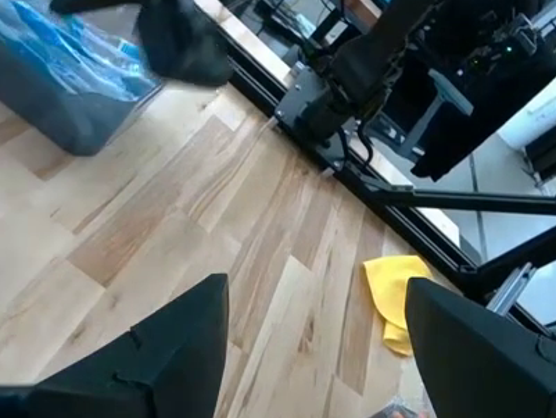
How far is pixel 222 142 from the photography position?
54.9cm

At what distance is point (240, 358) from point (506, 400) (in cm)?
34.6

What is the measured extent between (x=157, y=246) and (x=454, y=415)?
0.348 meters

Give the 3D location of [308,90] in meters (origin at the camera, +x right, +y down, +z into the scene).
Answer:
(0.048, -0.187, 0.719)

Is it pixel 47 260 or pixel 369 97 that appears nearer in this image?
pixel 47 260

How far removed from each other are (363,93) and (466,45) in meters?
1.324

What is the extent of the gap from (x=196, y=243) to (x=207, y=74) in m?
0.221

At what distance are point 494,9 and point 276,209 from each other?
4.819 ft

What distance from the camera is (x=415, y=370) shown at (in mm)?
540

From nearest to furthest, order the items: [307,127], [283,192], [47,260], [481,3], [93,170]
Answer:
1. [47,260]
2. [93,170]
3. [283,192]
4. [307,127]
5. [481,3]

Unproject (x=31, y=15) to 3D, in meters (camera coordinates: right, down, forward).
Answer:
(-0.191, -0.149, 0.347)

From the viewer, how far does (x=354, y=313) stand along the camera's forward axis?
0.528 m

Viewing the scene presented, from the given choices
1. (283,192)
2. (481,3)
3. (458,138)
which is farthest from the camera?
(458,138)

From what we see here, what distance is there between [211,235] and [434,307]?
376 millimetres

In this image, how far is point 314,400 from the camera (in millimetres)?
413

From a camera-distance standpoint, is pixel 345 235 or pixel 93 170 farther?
pixel 345 235

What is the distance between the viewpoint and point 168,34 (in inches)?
8.71

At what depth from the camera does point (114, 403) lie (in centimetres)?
4.8

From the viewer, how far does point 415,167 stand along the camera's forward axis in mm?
2204

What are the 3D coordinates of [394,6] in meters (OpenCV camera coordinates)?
(0.129, -0.224, 0.502)

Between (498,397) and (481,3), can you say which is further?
(481,3)

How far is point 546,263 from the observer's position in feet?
2.186

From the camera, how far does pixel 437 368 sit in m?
0.086
